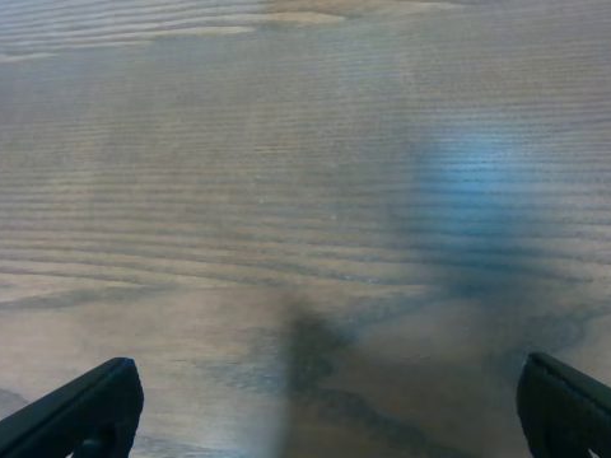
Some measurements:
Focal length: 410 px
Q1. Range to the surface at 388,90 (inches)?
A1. Approximately 9.1 in

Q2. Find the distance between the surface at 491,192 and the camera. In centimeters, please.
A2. Approximately 19.2 cm

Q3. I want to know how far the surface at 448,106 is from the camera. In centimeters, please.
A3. Approximately 21.8 cm

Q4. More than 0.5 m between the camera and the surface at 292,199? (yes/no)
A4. No

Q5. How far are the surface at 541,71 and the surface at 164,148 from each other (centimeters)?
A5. Approximately 21.6 cm

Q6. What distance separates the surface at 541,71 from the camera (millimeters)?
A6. Approximately 215 mm

